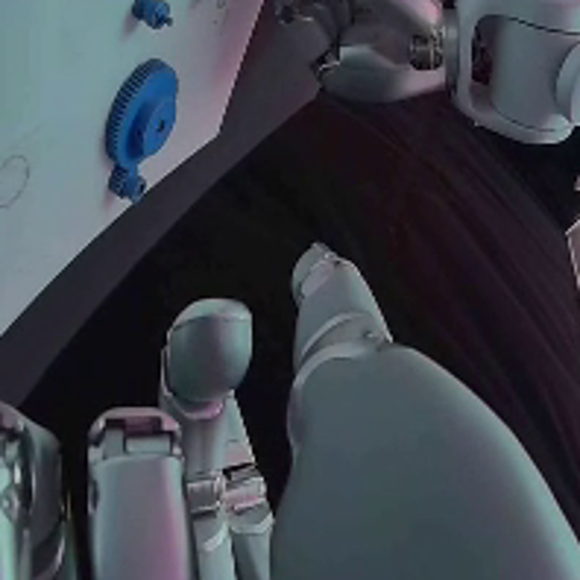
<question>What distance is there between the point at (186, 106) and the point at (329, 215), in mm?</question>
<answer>about 733 millimeters</answer>
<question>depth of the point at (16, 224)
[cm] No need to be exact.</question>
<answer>about 19 centimeters</answer>
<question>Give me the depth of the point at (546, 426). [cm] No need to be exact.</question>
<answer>about 128 centimeters</answer>
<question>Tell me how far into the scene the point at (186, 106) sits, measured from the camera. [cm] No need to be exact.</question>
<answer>about 32 centimeters</answer>
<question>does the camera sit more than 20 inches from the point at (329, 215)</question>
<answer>yes</answer>
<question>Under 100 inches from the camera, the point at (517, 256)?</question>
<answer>yes</answer>
